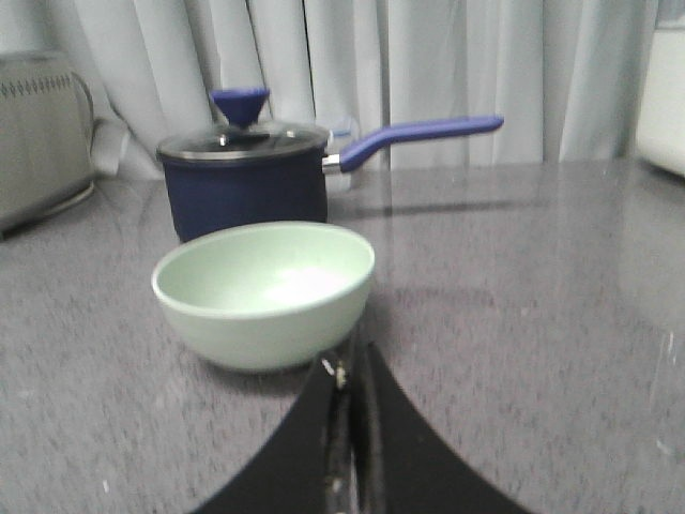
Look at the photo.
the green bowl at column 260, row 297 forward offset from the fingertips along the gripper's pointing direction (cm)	25
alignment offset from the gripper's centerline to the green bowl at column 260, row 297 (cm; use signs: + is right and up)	(-6, -10)
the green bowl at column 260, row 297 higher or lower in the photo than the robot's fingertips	higher
